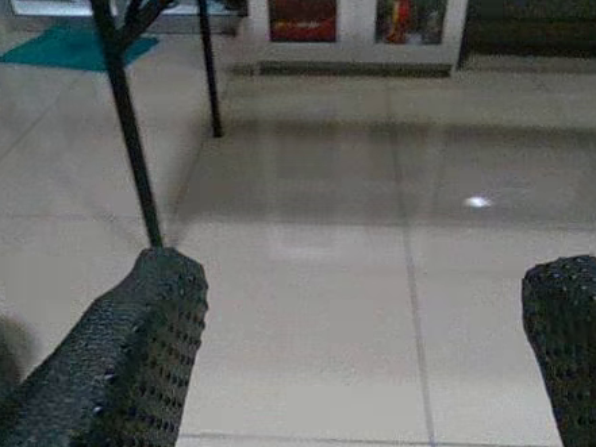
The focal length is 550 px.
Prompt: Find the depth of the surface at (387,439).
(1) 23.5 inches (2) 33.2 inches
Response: (2) 33.2 inches

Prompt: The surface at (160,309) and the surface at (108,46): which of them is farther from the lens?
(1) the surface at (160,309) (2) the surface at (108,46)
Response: (2) the surface at (108,46)

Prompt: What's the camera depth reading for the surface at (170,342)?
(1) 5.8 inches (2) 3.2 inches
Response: (2) 3.2 inches

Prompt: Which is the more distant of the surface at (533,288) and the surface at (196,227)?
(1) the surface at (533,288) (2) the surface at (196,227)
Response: (2) the surface at (196,227)

